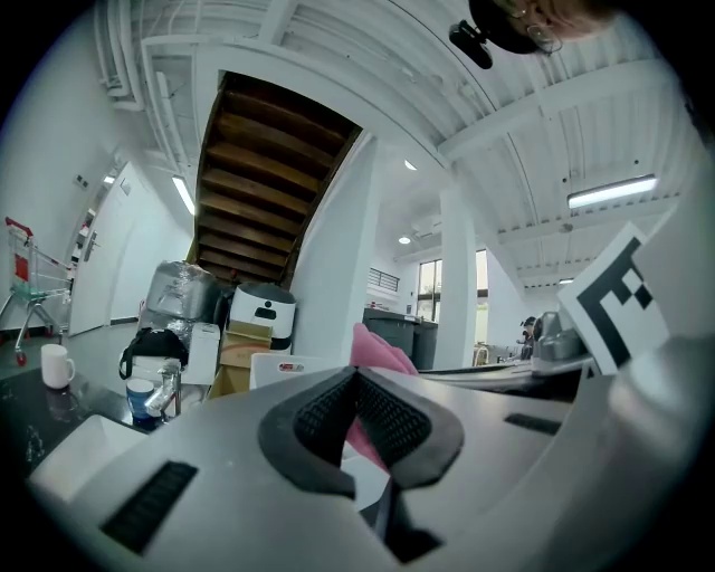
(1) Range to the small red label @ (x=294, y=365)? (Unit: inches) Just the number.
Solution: 18.3
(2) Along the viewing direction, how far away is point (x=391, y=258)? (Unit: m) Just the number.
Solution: 6.926
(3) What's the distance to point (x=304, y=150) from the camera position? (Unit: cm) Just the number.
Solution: 123.9
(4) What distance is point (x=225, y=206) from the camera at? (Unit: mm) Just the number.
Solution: 1417
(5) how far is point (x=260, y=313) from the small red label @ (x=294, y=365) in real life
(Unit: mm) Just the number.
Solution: 893
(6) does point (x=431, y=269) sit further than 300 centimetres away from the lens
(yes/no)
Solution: Yes
